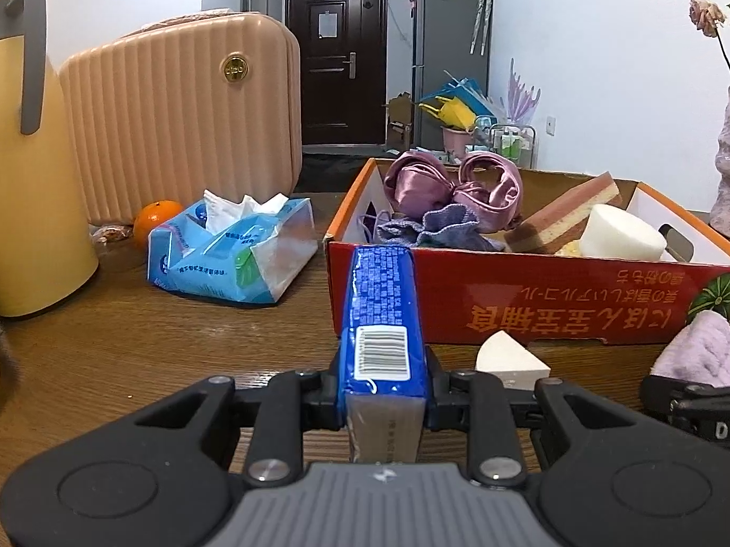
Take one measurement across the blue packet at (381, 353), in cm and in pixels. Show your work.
Actual size ~ 2.4 cm
Opposite edges: (339, 353), (425, 353)
Apparent size = 425 - 339 = 86 px
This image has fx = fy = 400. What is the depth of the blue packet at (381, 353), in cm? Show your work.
Depth = focal length * actual size / apparent size = 400 * 2.4 / 86 = 11.2 cm
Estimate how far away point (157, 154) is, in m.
0.363
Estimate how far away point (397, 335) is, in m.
0.114
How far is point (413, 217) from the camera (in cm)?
28.9
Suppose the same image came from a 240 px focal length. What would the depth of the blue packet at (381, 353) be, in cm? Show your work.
Depth = focal length * actual size / apparent size = 240 * 2.4 / 86 = 6.7 cm
